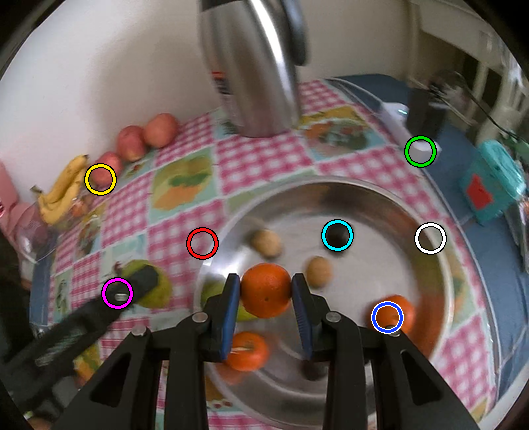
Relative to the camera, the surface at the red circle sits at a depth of 23cm.
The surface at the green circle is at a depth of 19cm.
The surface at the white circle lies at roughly 14cm from the camera.
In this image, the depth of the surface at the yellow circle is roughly 32cm.
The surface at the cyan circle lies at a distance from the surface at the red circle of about 15cm.
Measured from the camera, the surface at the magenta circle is 10cm away.
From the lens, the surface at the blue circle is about 13cm away.
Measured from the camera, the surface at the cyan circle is 18cm away.
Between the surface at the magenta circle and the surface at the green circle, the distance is 34cm.
